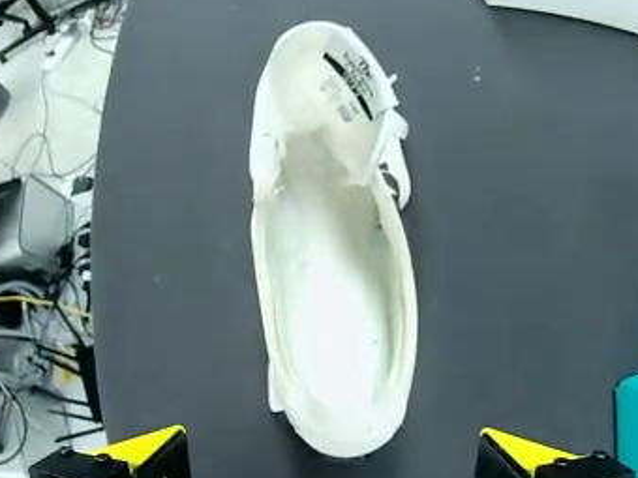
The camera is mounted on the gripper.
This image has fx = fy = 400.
Figure out whether point (119, 6) or point (331, 313) is nearer the camera. Answer in a sentence. -> Point (331, 313) is closer to the camera.
Check if point (359, 19) is closer to camera than point (152, 450). -> No.
What's the depth of point (426, 413) in this frame? Answer in a sentence. -> The camera is 24.8 cm from point (426, 413).
Can you tell how far point (188, 364) is from the camera? Tell me briefly. -> Somewhere near 26.3 cm.
is point (357, 465) further away than 13 cm from cam -> Yes.
